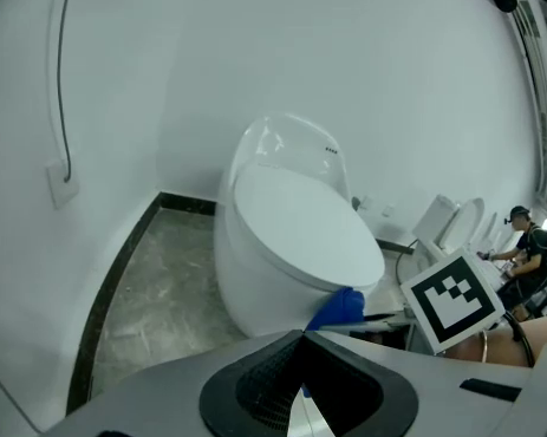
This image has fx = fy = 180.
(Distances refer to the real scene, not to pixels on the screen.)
straight-line distance the spot at <365, 320> to the spot at <221, 129>: 92 cm
the spot at <221, 129> distance from lens: 82 cm
closer one (the spot at <363, 337>, the spot at <247, 112>): the spot at <363, 337>
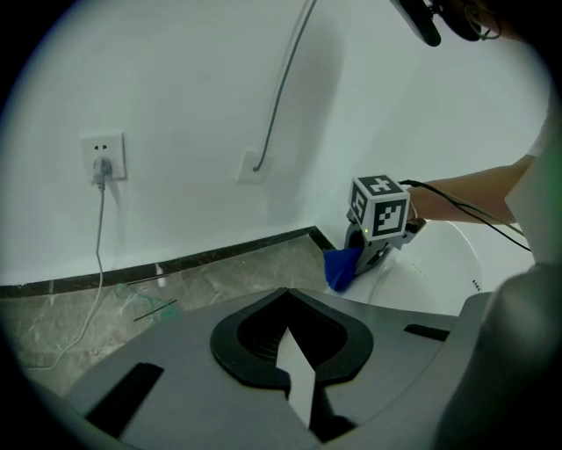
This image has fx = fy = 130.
straight-line distance the spot at <363, 119> to the spot at <297, 293>: 69 cm
the spot at <363, 119> distance from lens: 43 cm
closer one (the spot at <393, 216>, the spot at <297, 293>): the spot at <297, 293>
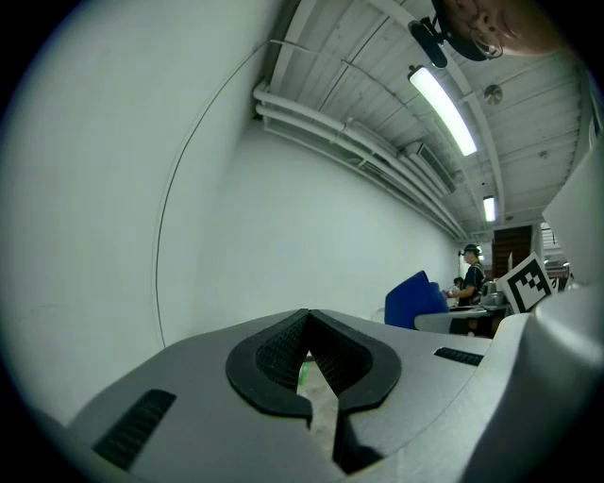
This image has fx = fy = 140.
straight-line distance the spot at <322, 204> to the spot at <304, 302>: 116 cm
the spot at <212, 302> distance from lens: 116 cm
closer one (the spot at <304, 302>, the spot at <421, 233>): the spot at <304, 302>
